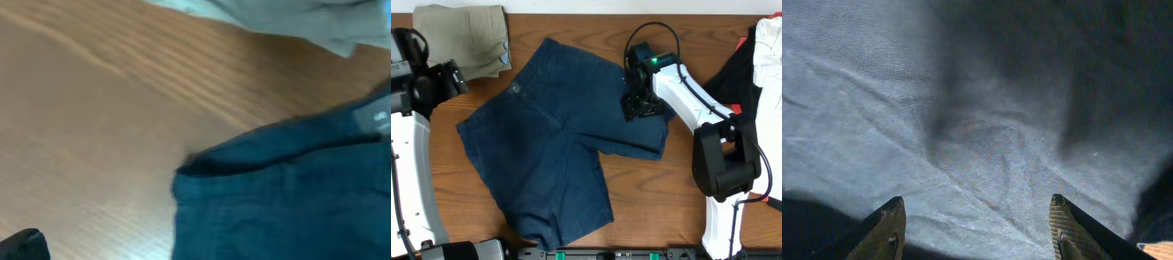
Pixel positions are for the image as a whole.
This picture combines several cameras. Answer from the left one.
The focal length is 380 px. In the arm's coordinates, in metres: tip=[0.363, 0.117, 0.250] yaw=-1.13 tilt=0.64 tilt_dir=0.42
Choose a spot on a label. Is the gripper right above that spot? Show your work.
Label: pixel (382, 118)
Going straight down, the gripper lands at: (220, 202)
Gap right in the image ≈ 0.155 m
Gap up in the image ≈ 0.080 m
Image right, in the arm's axes = (cos(yaw), sin(yaw)) = (cos(-1.13), sin(-1.13)) = (0.427, -0.904)
Image up, in the arm's axes = (-sin(yaw), cos(yaw)) = (0.904, 0.427)
Move = gap right × image right + gap up × image up = 0.155 × (0.427, -0.904) + 0.080 × (0.904, 0.427) = (0.139, -0.106) m
New position = tip + move = (0.363, 0.117) + (0.139, -0.106) = (0.502, 0.011) m
Distance to move = √(0.139² + (-0.106)²) = 0.175 m
Lined up (within 0.02 m)? 0.175 ≥ 0.02, so no
